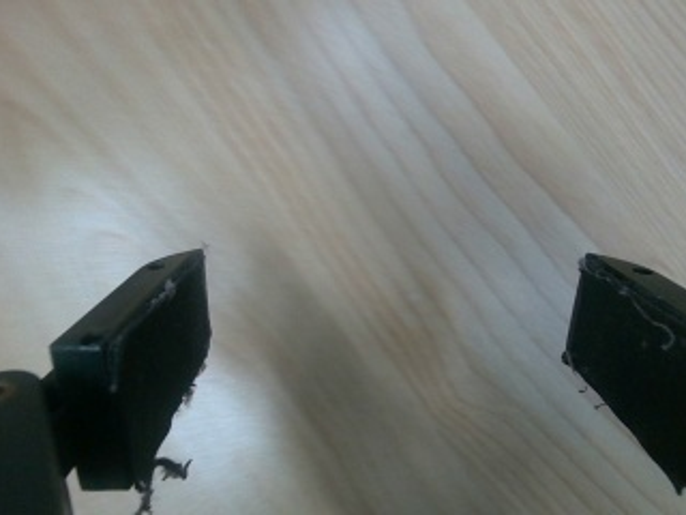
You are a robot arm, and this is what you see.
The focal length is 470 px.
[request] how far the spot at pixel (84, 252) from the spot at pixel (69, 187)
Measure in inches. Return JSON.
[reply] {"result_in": 0.7}
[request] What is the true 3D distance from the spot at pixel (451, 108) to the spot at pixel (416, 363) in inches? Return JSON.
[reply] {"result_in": 3.1}
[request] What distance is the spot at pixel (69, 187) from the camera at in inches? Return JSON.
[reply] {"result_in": 5.2}
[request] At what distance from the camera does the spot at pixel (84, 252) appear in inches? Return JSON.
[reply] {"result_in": 5.1}
